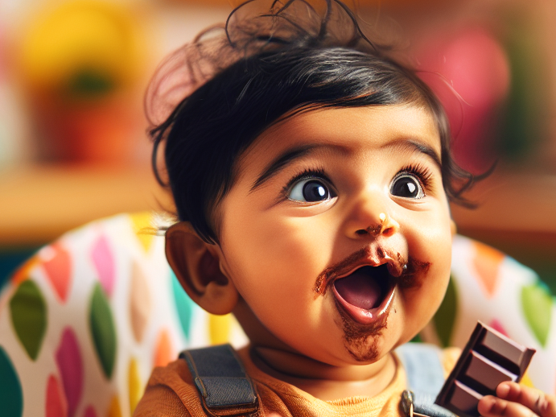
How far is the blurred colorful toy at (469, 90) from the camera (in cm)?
196.5
